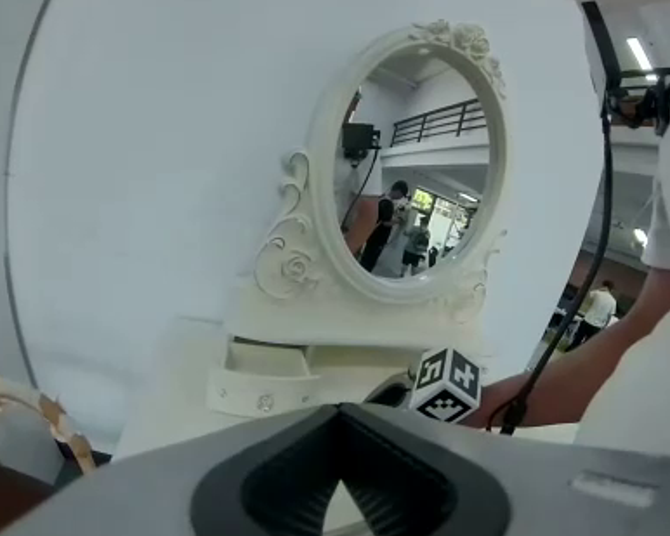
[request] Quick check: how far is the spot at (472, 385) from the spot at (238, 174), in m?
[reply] The distance is about 0.571 metres.
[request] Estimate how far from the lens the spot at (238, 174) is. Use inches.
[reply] Approximately 20.9 inches.
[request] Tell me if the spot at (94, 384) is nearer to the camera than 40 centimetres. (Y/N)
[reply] N
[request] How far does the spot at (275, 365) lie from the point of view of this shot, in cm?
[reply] Depth: 45.6 centimetres.
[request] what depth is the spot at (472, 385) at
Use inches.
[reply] The depth is 11.5 inches.
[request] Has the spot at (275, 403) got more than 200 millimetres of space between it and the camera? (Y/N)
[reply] Y
